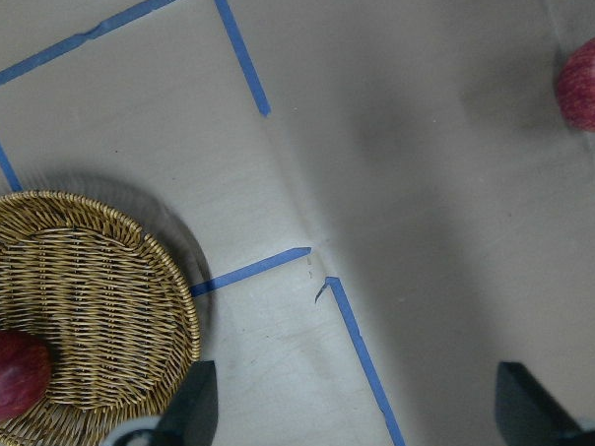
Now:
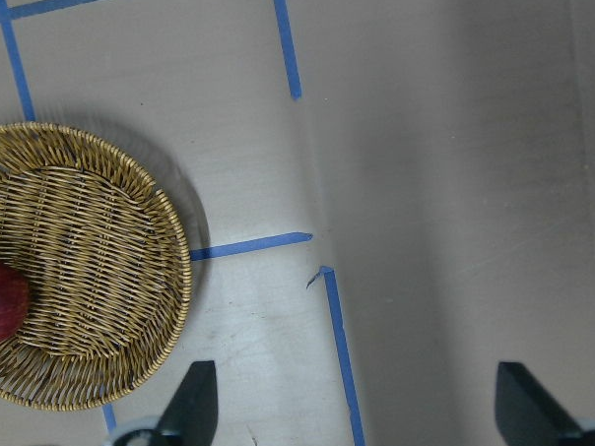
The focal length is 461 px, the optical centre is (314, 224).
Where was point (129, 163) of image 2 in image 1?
[113, 214]
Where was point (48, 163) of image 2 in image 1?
[41, 228]
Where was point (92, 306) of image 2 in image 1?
[111, 357]
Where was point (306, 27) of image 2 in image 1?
[261, 40]
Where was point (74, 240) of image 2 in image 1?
[81, 297]
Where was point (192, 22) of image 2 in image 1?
[148, 60]
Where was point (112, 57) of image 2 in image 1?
[79, 112]
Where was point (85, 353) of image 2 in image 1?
[114, 403]
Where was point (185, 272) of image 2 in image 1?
[189, 310]
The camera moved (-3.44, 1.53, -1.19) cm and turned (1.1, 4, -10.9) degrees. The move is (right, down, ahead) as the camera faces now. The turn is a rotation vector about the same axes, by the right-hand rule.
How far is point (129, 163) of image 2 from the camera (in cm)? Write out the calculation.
In image 1: (113, 214)
Lens distortion: small
With the camera's turn undone = (113, 214) rotated by (-1.1, -4, 10.9) degrees = (79, 180)
Shift in x = 79 - 129 = -50 px
Pixels from centre = 79 - 314 = -235 px
Depth = (focal length × move right - pixels from centre × move ahead) / shift = (461 × (-3.44) - (-235) × (-1.19)) / (-50) = (-1585.84 - 279.65) / (-50) = -1865.49 / (-50) = 37.3 cm
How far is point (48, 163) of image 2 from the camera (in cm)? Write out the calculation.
In image 1: (41, 228)
Lens distortion: small
With the camera's turn undone = (41, 228) rotated by (-1.1, -4, 10.9) degrees = (0, 180)
Shift in x = 0 - 48 = -48 px
Pixels from centre = 0 - 314 = -314 px
Depth = (focal length × move right - pixels from centre × move ahead) / shift = (461 × (-3.44) - (-314) × (-1.19)) / (-48) = (-1585.84 - 373.66) / (-48) = -1959.5 / (-48) = 40.8 cm
